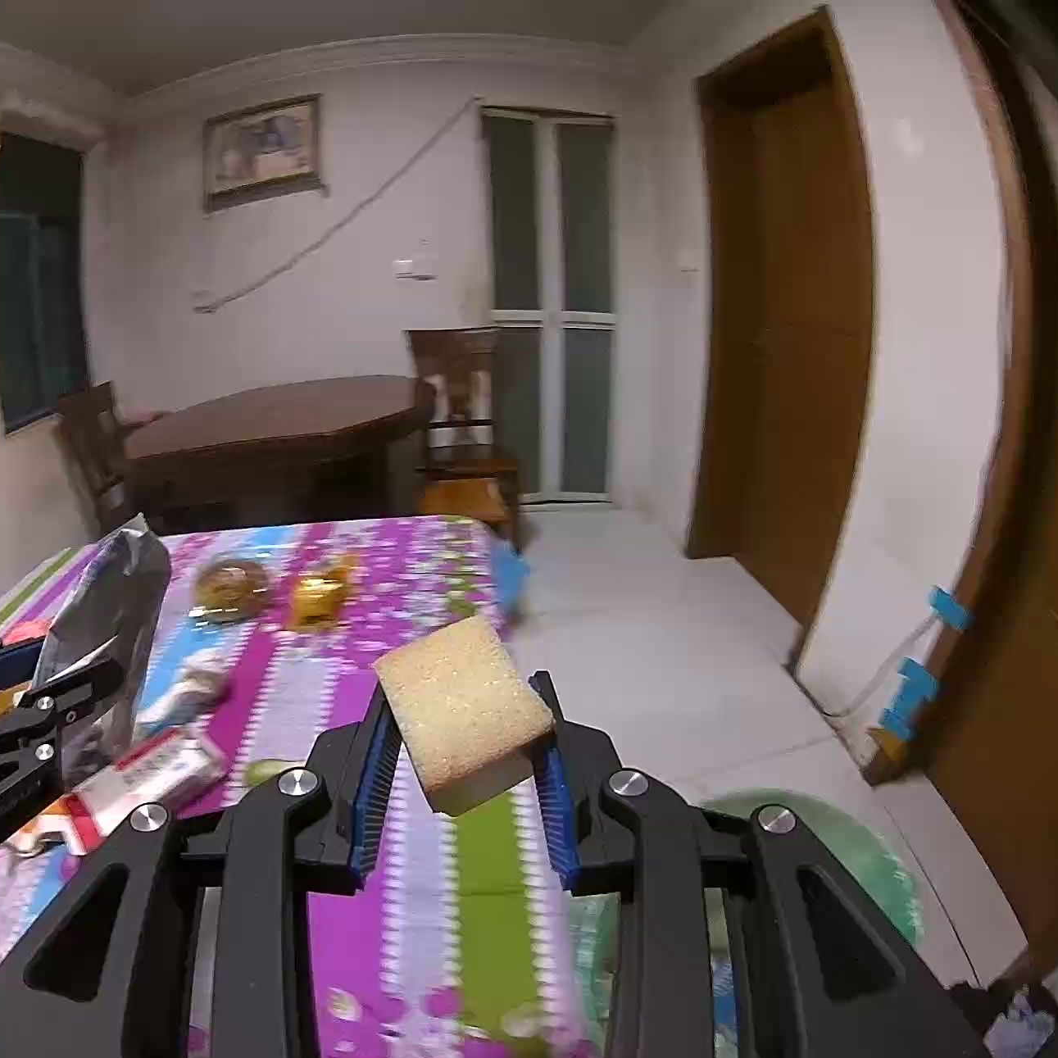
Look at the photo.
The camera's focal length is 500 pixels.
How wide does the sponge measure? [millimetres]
I'd put it at 28 mm.

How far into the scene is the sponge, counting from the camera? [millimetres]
Close to 99 mm.

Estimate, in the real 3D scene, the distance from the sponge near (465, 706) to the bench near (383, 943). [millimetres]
I get 227 mm.

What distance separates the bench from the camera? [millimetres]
Estimated at 218 mm.

